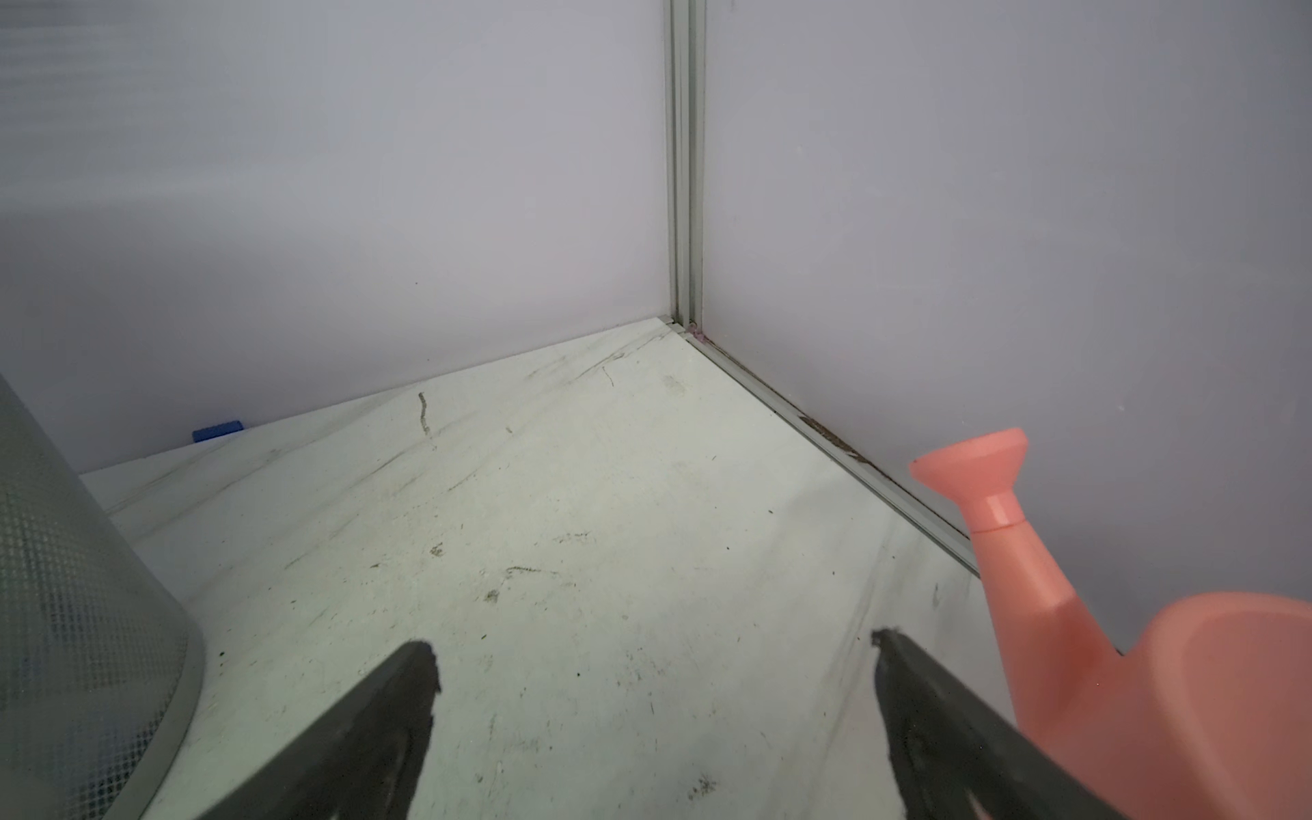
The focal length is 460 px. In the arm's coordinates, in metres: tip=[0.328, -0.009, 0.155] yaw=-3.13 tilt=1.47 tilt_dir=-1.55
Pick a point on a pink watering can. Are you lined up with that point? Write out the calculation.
Pink watering can: at (1177, 727)
Where the gripper would land, going straight down: below the image
Error right in the image ≈ 0.121 m
Error up in the image ≈ -0.001 m
Image right, in the arm's axes = (cos(yaw), sin(yaw)) = (cos(-3.13), sin(-3.13)) = (-1.000, -0.012)
Image up, in the arm's axes = (-sin(yaw), cos(yaw)) = (0.012, -1.000)
Move = error right × image right + error up × image up = 0.121 × (-1.000, -0.012) + (-0.001) × (0.012, -1.000) = (-0.121, 0.000) m
New position = tip + move = (0.328, -0.009) + (-0.121, 0.000) = (0.207, -0.009) m
Distance to move = √((-0.121)² + 0.000²) = 0.121 m
Lined up (within 0.02 m)? 0.121 ≥ 0.02, so no
